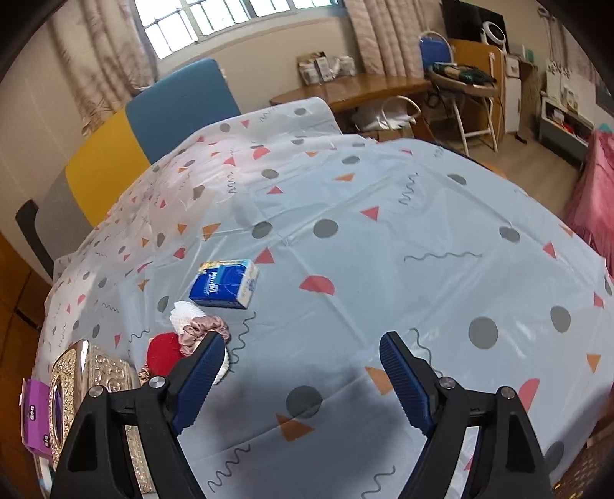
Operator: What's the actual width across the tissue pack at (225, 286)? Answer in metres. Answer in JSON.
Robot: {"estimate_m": 0.056}
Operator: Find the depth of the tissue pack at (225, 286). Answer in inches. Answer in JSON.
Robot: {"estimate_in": 9.9}
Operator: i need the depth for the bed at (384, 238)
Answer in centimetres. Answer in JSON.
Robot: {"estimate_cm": 25.9}
